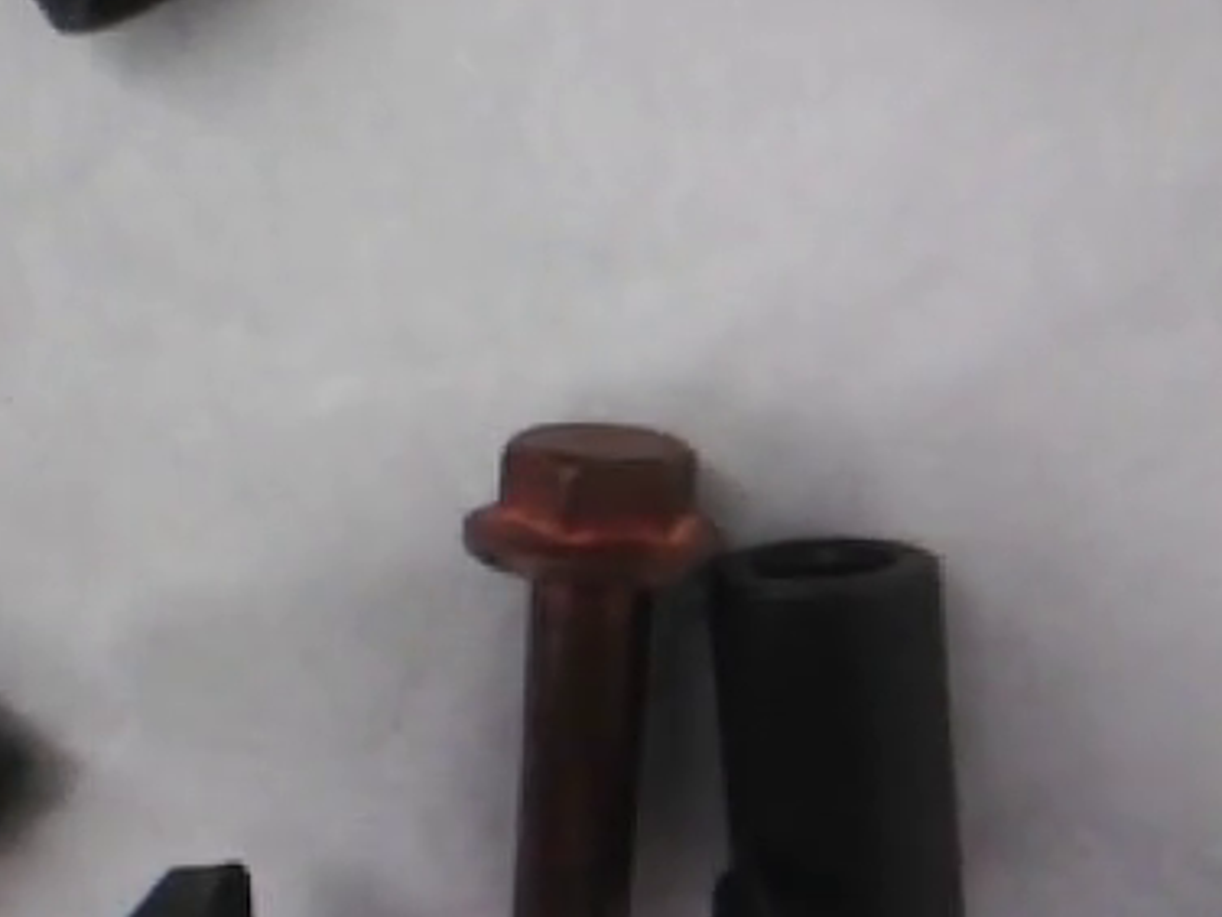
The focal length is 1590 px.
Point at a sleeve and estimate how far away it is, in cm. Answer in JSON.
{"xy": [836, 717], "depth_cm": 12.1}
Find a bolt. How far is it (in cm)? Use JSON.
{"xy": [576, 850], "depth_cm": 12.6}
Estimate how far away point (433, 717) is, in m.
0.137
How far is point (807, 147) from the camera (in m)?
0.128
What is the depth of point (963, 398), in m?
0.131
